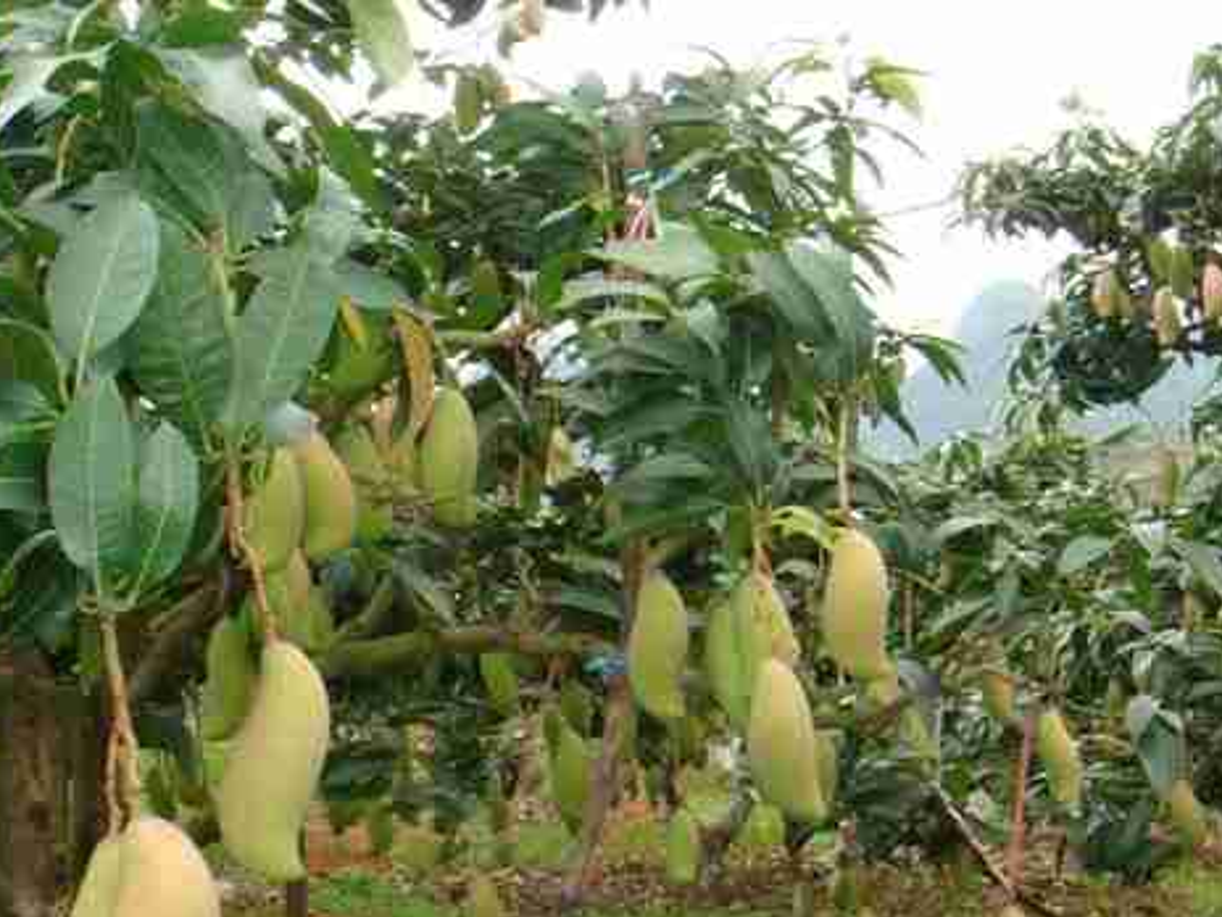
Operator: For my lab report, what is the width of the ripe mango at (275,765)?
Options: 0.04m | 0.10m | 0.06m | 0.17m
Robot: 0.06m
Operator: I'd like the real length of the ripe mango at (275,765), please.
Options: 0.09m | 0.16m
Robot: 0.16m
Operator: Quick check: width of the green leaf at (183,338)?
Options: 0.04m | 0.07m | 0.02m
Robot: 0.07m
